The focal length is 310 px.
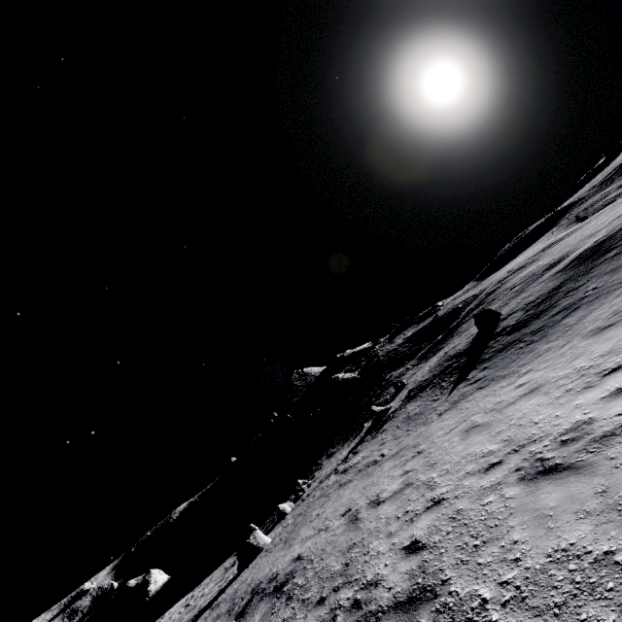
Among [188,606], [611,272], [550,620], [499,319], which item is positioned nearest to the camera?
[550,620]

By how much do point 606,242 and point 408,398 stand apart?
1337cm

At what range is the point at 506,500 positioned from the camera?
4395 millimetres

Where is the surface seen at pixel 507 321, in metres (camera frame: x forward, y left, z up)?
(17.28, -10.94, -0.57)

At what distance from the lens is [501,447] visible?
6051mm

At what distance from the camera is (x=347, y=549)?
7055mm

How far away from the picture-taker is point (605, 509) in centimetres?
307

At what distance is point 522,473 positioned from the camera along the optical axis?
15.5ft

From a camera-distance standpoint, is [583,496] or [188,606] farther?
[188,606]

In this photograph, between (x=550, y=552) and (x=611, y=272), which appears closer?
(x=550, y=552)

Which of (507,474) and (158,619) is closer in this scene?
(507,474)

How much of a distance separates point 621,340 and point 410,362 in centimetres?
3228

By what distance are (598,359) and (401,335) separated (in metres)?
49.0

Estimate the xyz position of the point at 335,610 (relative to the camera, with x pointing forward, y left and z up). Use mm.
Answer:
(5164, -412, -4978)

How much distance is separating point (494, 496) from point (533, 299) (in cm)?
1565

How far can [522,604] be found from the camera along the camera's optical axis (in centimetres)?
288

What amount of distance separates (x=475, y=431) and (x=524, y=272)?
23.3 m

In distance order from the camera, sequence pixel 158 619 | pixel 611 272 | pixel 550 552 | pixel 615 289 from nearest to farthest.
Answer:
pixel 550 552 → pixel 615 289 → pixel 611 272 → pixel 158 619

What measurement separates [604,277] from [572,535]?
12667mm

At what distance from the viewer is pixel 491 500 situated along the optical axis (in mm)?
4691

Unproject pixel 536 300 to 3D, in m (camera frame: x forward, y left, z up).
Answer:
(16.20, -11.77, 0.53)

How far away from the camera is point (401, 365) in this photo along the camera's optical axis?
39.4 meters

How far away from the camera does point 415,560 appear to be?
475 cm
